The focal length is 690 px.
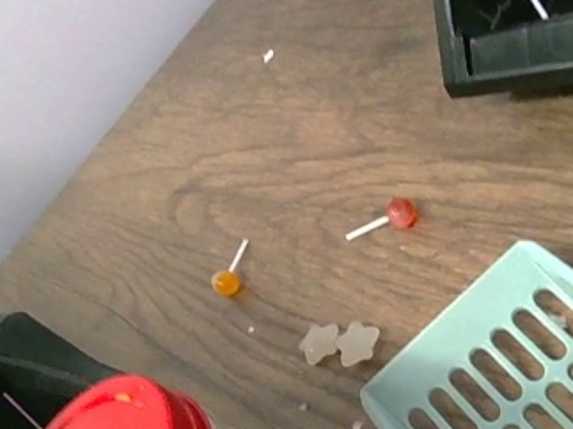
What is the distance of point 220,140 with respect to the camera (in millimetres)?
525

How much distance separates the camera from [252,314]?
0.369m

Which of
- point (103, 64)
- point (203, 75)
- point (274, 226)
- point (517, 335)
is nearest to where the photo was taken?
point (517, 335)

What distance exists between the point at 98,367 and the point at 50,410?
3.5cm

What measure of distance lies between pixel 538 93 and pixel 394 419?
0.596 feet

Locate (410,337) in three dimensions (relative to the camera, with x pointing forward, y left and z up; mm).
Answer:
(289, -53, -53)

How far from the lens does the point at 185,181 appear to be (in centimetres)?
52.0

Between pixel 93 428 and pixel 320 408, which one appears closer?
pixel 93 428

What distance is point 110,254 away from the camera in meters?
0.523

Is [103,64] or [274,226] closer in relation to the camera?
[274,226]

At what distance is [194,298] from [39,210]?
1.230 feet

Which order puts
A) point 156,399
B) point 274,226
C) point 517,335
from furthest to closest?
point 274,226 → point 517,335 → point 156,399

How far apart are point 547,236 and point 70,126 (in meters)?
0.573

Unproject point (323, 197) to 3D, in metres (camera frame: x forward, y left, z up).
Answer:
(0.395, -0.022, 0.009)

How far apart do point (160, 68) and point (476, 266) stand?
505 mm

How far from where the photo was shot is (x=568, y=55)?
0.287 m

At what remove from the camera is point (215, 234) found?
0.446 m

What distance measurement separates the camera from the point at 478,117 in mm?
353

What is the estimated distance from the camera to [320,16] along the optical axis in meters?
0.554

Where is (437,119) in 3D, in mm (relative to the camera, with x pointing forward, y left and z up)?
(375, -82, 51)

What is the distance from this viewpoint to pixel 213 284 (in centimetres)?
38.9

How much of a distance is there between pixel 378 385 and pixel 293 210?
6.66 inches

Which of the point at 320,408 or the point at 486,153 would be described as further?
the point at 486,153
